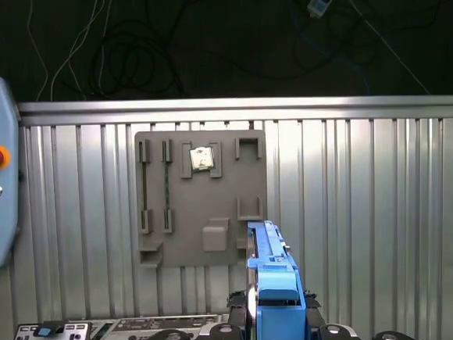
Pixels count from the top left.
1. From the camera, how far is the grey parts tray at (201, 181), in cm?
49.2
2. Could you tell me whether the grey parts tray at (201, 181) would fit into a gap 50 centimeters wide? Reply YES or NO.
YES.
